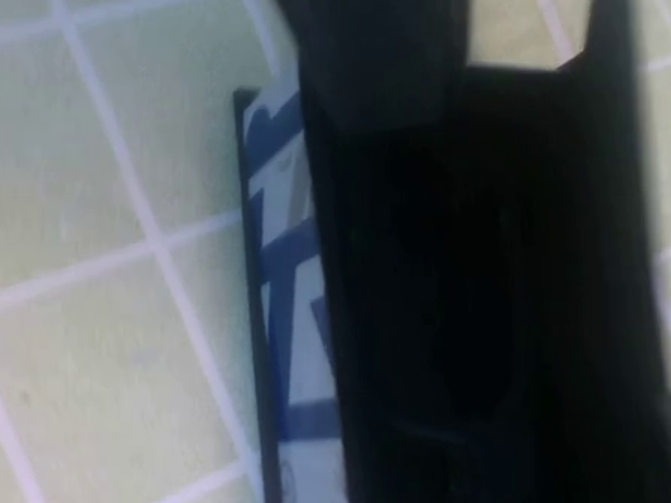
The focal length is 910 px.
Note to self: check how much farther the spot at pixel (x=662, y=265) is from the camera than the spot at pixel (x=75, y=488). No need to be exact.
About 61 millimeters
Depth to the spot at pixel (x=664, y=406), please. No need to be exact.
About 107 millimeters
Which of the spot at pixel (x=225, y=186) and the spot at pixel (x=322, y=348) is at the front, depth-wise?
The spot at pixel (x=322, y=348)
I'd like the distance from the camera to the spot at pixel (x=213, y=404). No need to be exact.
About 187 millimeters
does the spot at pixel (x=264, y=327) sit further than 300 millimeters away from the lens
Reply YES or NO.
NO
